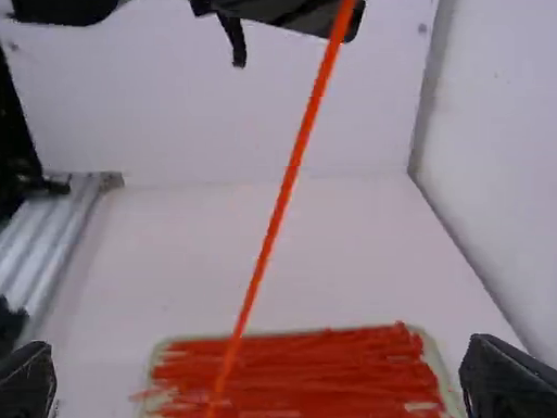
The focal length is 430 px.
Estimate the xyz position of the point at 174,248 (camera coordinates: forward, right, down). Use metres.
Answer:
(0.736, -0.182, 0.068)

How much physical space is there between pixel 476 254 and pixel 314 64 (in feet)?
1.462

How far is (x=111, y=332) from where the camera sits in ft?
1.920

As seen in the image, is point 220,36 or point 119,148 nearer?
point 220,36

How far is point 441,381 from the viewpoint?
0.537 meters

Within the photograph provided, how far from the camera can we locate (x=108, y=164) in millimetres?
865

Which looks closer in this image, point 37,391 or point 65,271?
point 37,391

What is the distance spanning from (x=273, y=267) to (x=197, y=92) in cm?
36.2

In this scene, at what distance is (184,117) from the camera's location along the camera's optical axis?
82.5cm

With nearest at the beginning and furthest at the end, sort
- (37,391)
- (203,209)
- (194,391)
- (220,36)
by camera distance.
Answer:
(37,391), (194,391), (220,36), (203,209)

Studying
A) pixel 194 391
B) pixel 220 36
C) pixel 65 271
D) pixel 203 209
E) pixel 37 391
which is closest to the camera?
pixel 37 391

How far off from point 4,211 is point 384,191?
1830 millimetres

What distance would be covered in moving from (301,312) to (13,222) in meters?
0.531

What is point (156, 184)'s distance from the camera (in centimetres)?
90.2

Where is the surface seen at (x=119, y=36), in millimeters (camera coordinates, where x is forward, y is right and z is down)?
(728, -278, -303)

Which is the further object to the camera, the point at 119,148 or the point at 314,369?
the point at 119,148

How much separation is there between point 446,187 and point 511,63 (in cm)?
26.1

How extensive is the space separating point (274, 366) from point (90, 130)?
22.81 inches

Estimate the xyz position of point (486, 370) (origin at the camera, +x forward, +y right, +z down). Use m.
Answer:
(0.088, 0.042, 0.033)

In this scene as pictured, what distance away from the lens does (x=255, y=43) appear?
2.499 ft

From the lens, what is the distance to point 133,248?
73.4 cm

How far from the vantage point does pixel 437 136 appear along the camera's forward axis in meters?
0.861

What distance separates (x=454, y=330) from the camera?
60.7 cm
